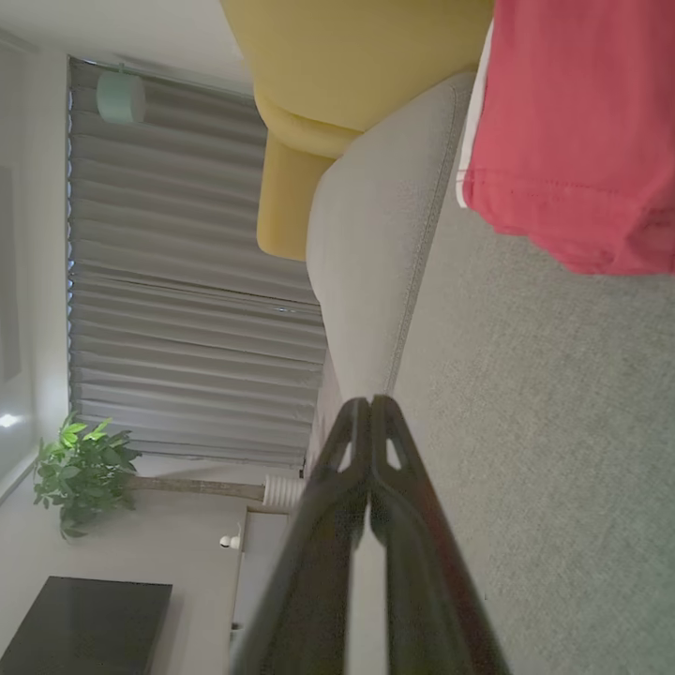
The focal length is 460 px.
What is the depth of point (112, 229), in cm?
346.5
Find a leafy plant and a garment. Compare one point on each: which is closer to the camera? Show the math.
Leafy plant: at (83, 465), depth ≈ 316.7 cm
Garment: at (667, 162), depth ≈ 10.1 cm
Depths: 10.1 < 316.7
Closer to the camera: garment
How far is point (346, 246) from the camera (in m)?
0.942
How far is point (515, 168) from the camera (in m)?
0.162
